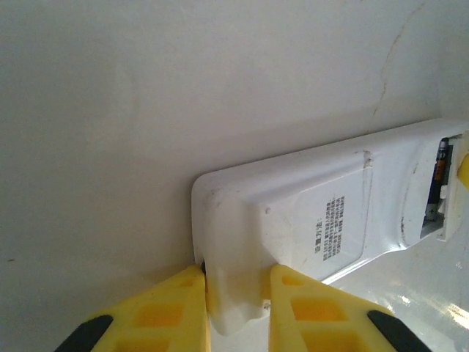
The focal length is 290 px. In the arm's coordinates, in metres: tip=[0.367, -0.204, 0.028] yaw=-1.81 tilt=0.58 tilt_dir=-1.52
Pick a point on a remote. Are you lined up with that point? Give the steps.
Remote: at (307, 221)
Going straight down, the gripper lands at: (239, 282)
Offset right in the image ≈ 0.020 m
Offset up in the image ≈ 0.020 m
Image right, in the arm's axes = (cos(yaw), sin(yaw)) = (cos(-1.81), sin(-1.81)) = (-0.237, -0.972)
Image up, in the arm's axes = (-sin(yaw), cos(yaw)) = (0.972, -0.237)
Move = offset right · image right + offset up · image up = 0.020 · (-0.237, -0.972) + 0.020 · (0.972, -0.237) = (0.015, -0.024) m
New position = tip + move = (0.367, -0.204) + (0.015, -0.024) = (0.382, -0.228) m
Length of the move = √(0.015² + (-0.024)²) = 0.028 m
Lined up (within 0.02 m)? 0.028 ≥ 0.02, so no
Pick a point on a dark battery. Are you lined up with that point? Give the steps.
Dark battery: at (440, 158)
Going straight down, the gripper lands at: (239, 282)
Offset right in the image ≈ 0.103 m
Offset up in the image ≈ 0.029 m
Image right, in the arm's axes = (cos(yaw), sin(yaw)) = (cos(-1.81), sin(-1.81)) = (-0.237, -0.972)
Image up, in the arm's axes = (-sin(yaw), cos(yaw)) = (0.972, -0.237)
Move = offset right · image right + offset up · image up = 0.103 · (-0.237, -0.972) + 0.029 · (0.972, -0.237) = (0.004, -0.107) m
New position = tip + move = (0.367, -0.204) + (0.004, -0.107) = (0.371, -0.311) m
Length of the move = √(0.004² + (-0.107)²) = 0.107 m
Lined up (within 0.02 m)? 0.107 ≥ 0.02, so no
